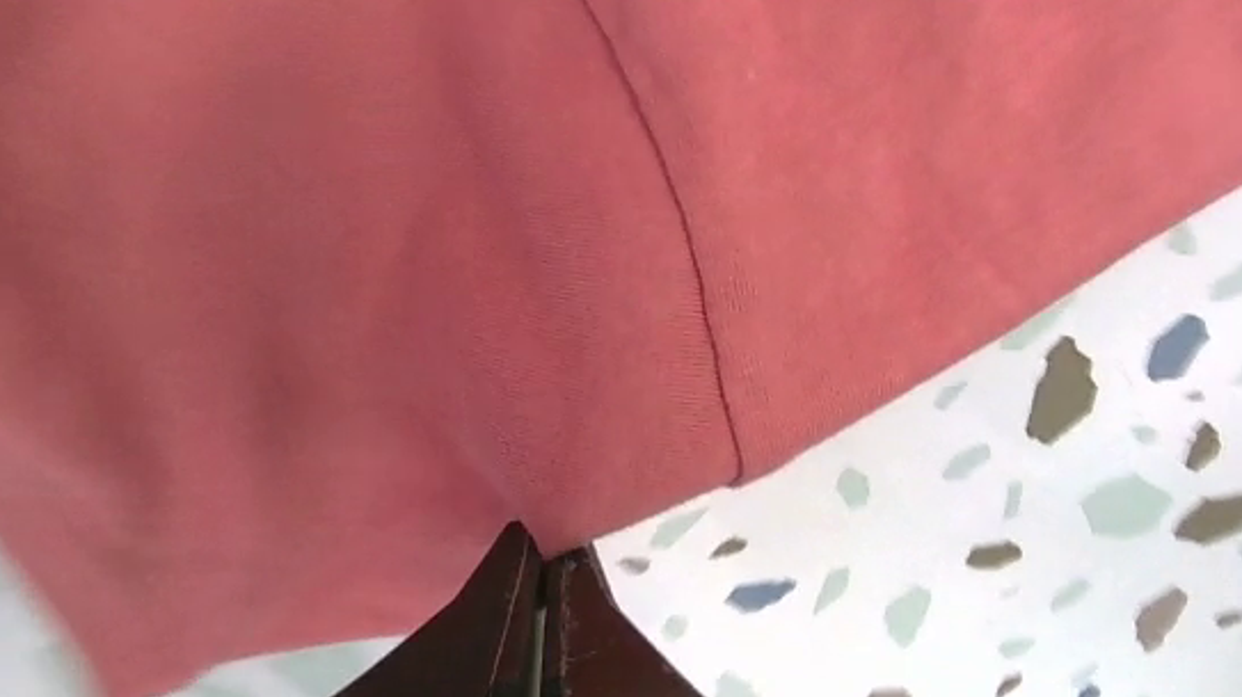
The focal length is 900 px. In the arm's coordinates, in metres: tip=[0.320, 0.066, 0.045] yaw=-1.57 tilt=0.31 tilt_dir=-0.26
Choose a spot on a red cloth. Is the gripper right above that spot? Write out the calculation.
Red cloth: pixel (346, 204)
Where the gripper would land: (544, 484)
Offset right in the picture: about -0.033 m
Offset up in the picture: about 0.044 m
Picture right, in the arm's axes = (cos(yaw), sin(yaw)) = (cos(-1.57), sin(-1.57)) = (0.001, -1.000)
Picture up, in the arm's axes = (-sin(yaw), cos(yaw)) = (1.000, 0.001)
Move = offset right * picture right + offset up * picture up = -0.033 * (0.001, -1.000) + 0.044 * (1.000, 0.001) = (0.044, 0.033) m
Goal = tip + move = (0.320, 0.066) + (0.044, 0.033) = (0.364, 0.099) m
Distance to move = sqrt(0.044^2 + 0.033^2) = 0.055 m
Lined up (within 0.02 m)? 0.055 >= 0.02, so no
